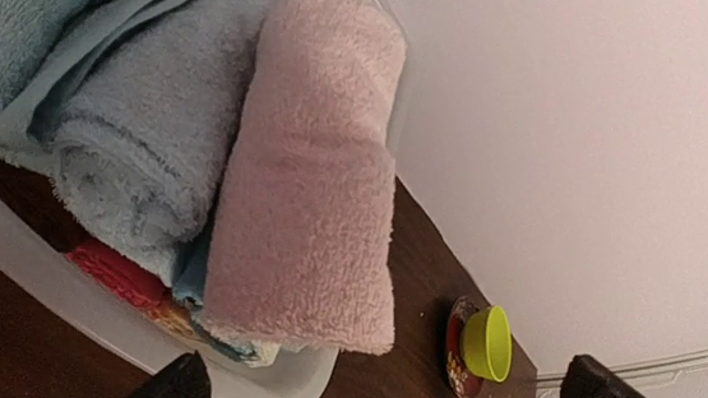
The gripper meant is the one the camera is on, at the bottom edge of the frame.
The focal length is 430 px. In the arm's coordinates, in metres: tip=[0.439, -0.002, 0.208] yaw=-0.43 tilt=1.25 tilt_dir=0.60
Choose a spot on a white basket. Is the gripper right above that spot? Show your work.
White basket: pixel (278, 392)
Where the gripper would land: (89, 352)
Gap right in the picture ≈ 0.055 m
Gap up in the picture ≈ -0.005 m
Picture right, in the arm's axes = (cos(yaw), sin(yaw)) = (cos(-0.43), sin(-0.43)) = (0.909, -0.417)
Picture up, in the arm's axes = (-sin(yaw), cos(yaw)) = (0.417, 0.909)
Move = gap right × picture right + gap up × picture up = 0.055 × (0.909, -0.417) + (-0.005) × (0.417, 0.909) = (0.048, -0.027) m
New position = tip + move = (0.439, -0.002) + (0.048, -0.027) = (0.487, -0.029) m
Distance to move = √(0.048² + (-0.027)²) = 0.055 m
Lined up (within 0.02 m)? 0.055 ≥ 0.02, so no
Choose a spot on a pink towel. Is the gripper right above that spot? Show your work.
Pink towel: pixel (299, 274)
Where the gripper would land: (89, 352)
Gap right in the picture ≈ -0.001 m
Gap up in the picture ≈ 0.033 m
Picture right, in the arm's axes = (cos(yaw), sin(yaw)) = (cos(-0.43), sin(-0.43)) = (0.909, -0.417)
Picture up, in the arm's axes = (-sin(yaw), cos(yaw)) = (0.417, 0.909)
Move = gap right × picture right + gap up × picture up = -0.001 × (0.909, -0.417) + 0.033 × (0.417, 0.909) = (0.013, 0.030) m
New position = tip + move = (0.439, -0.002) + (0.013, 0.030) = (0.452, 0.028) m
Distance to move = √(0.013² + 0.030²) = 0.033 m
Lined up (within 0.02 m)? 0.033 ≥ 0.02, so no
